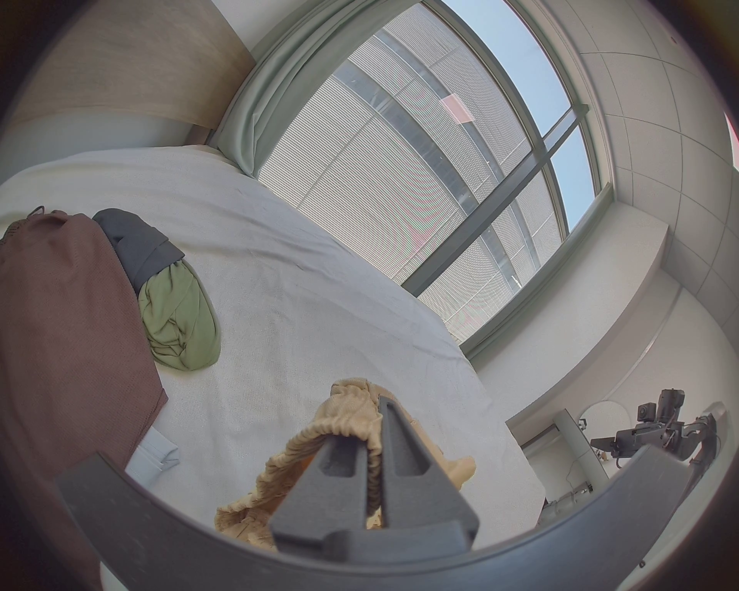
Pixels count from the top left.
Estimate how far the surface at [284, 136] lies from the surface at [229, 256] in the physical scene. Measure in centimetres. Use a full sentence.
The surface at [229, 256] and the surface at [284, 136] sit about 90.7 centimeters from each other.
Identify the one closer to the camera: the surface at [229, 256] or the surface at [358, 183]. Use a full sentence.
Of the two, the surface at [229, 256] and the surface at [358, 183], the one nearest the camera is the surface at [229, 256].
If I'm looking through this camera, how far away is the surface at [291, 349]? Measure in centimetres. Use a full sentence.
The camera is separated from the surface at [291, 349] by 31.2 centimeters.
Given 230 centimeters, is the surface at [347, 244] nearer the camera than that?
yes
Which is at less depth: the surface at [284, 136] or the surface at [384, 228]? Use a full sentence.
Looking at the surface at [284, 136] and the surface at [384, 228], what sits nearer the lens is the surface at [284, 136].
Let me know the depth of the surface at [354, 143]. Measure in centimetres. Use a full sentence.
The surface at [354, 143] has a depth from the camera of 93.9 centimeters.
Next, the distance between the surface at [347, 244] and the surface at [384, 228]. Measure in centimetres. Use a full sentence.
The actual distance between the surface at [347, 244] and the surface at [384, 228] is close to 27.1 centimeters.
